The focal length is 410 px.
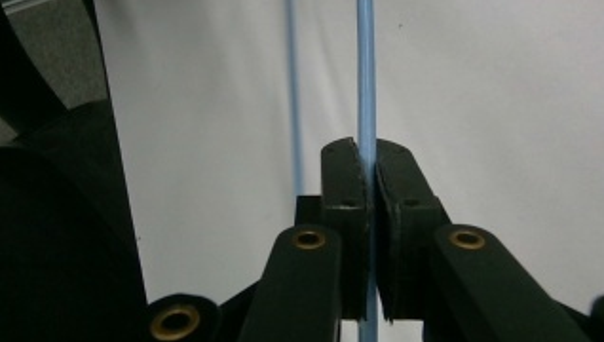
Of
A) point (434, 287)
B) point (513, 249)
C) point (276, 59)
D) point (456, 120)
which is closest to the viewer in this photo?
point (434, 287)

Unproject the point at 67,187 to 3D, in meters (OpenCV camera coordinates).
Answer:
(-0.184, 0.012, 0.336)

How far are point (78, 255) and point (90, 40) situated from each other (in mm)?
1061

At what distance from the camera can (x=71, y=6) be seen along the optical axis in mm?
1216

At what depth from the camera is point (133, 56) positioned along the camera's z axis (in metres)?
0.28

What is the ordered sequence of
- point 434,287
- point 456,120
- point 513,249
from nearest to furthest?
point 434,287 < point 513,249 < point 456,120

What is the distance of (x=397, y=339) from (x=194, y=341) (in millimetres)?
163

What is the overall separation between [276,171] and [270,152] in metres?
0.01

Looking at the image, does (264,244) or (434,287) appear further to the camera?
(264,244)

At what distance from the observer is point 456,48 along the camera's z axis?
251 millimetres

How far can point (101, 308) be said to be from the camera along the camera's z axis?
274mm

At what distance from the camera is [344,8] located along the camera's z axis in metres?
0.27

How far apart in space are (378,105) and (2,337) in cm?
24.2

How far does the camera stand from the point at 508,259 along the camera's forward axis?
6.6 centimetres

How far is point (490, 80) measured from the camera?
0.24m

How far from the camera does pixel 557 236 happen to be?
0.667ft

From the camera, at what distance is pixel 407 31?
261 millimetres

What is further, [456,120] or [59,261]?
[59,261]

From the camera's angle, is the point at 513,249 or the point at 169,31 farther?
the point at 169,31

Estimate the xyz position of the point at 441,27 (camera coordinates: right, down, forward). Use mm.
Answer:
(91, -93, 258)

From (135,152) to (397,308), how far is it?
0.21 metres

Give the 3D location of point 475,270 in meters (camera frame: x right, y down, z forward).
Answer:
(0.027, 0.016, 0.064)

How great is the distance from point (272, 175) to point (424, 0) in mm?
157
